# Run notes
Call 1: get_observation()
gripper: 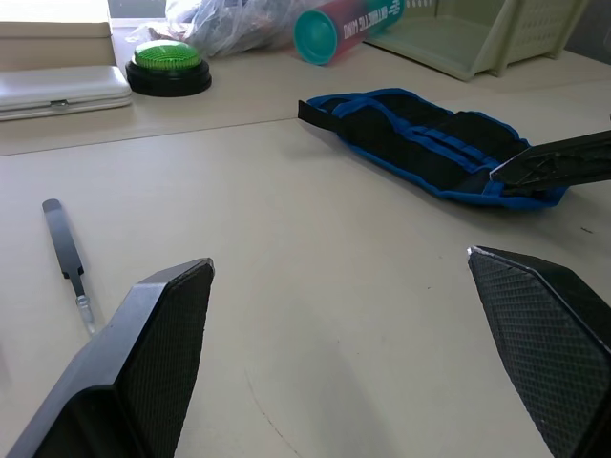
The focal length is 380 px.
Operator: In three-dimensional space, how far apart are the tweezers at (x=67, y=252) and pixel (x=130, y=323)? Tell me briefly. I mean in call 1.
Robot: Estimated: 6.4 inches.
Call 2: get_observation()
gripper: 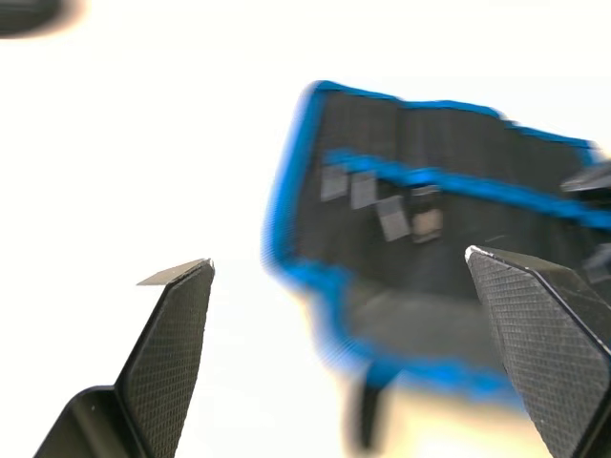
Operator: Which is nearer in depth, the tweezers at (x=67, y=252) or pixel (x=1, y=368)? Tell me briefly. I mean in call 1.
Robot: The nearer one is pixel (x=1, y=368).
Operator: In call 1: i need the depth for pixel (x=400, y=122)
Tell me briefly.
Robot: 13.2 inches, roughly.
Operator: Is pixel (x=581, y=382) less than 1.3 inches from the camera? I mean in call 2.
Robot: no
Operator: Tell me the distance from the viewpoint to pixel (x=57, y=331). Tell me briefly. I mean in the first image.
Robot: Roughly 6.5 inches from the viewpoint.
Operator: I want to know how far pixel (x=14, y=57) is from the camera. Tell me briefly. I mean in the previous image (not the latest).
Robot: Roughly 13.0 inches from the viewpoint.
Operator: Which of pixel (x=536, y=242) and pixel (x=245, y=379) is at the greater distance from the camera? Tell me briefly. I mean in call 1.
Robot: Pixel (x=536, y=242) is deeper.
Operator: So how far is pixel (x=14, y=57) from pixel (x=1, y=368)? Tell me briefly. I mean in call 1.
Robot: Best guess: 12.1 inches.
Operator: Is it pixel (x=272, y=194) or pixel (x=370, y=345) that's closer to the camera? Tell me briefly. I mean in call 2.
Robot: It's pixel (x=370, y=345).
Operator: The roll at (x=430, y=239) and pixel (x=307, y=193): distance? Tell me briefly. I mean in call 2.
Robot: Somewhere around 2.8 inches.
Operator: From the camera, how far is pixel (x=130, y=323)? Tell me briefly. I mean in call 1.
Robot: Looks like 2.5 inches.
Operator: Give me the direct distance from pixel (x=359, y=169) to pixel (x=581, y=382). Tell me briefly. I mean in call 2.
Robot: Approximately 6.7 inches.
